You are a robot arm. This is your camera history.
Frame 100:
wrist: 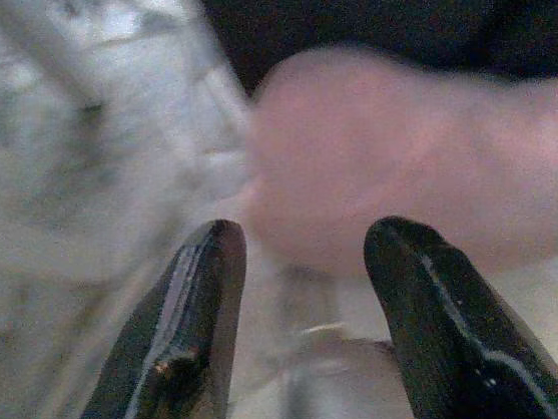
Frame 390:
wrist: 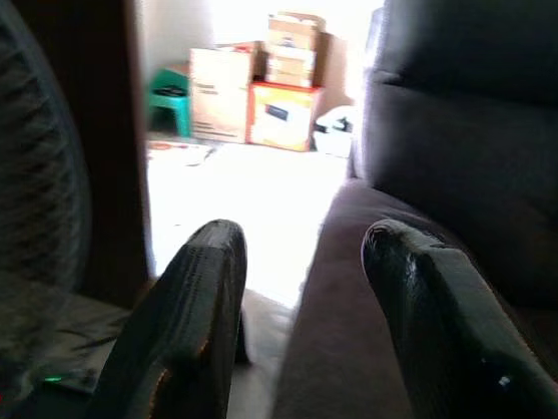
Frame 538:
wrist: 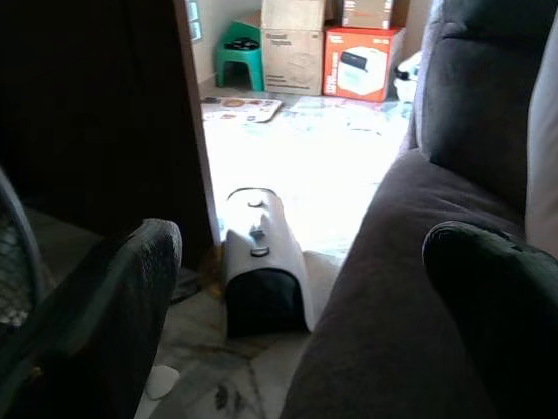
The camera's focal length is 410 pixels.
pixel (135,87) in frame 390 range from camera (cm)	89.0
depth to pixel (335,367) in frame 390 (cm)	33.1
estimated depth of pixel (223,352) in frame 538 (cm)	101.6
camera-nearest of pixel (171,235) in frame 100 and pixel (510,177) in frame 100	pixel (510,177) in frame 100
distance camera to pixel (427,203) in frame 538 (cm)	52.4
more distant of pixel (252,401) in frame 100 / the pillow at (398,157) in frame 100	pixel (252,401) in frame 100
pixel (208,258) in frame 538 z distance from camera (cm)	107.4
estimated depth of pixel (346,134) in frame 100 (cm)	26.8
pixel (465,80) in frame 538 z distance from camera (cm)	55.1
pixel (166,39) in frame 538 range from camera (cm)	86.6
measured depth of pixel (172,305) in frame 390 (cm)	6.4
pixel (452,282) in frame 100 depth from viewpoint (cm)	6.6
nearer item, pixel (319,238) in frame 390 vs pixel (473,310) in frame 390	pixel (473,310) in frame 390
